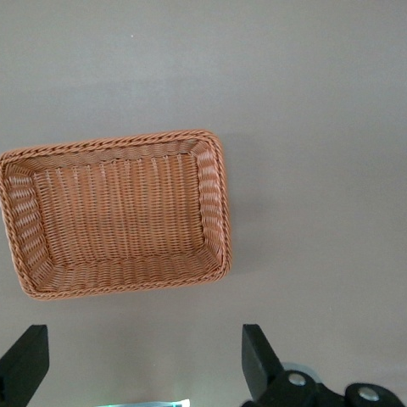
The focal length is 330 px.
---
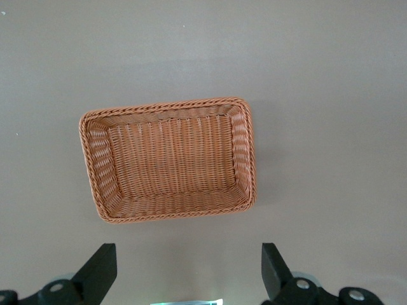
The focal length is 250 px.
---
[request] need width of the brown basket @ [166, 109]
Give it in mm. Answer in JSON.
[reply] {"value_mm": 242}
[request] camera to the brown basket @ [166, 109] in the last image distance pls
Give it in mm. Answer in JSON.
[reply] {"value_mm": 485}
